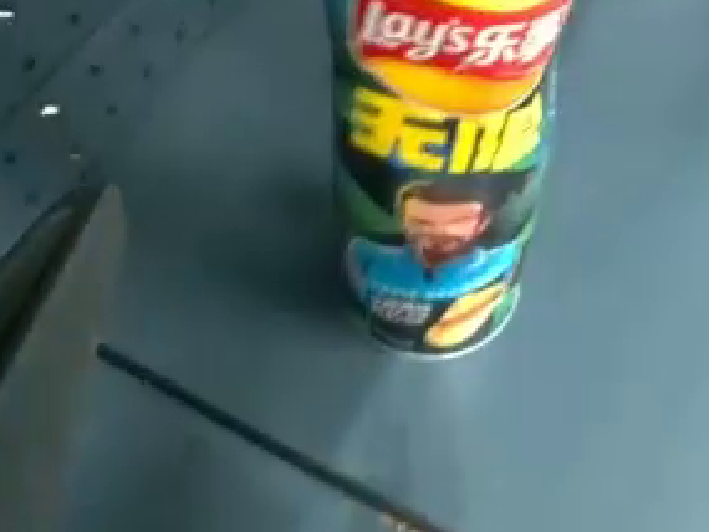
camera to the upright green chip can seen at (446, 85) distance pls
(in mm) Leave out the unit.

176

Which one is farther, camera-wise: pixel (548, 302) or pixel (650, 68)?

pixel (650, 68)

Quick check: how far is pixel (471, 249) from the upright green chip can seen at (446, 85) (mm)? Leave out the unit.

70

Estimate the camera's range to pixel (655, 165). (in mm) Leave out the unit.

336

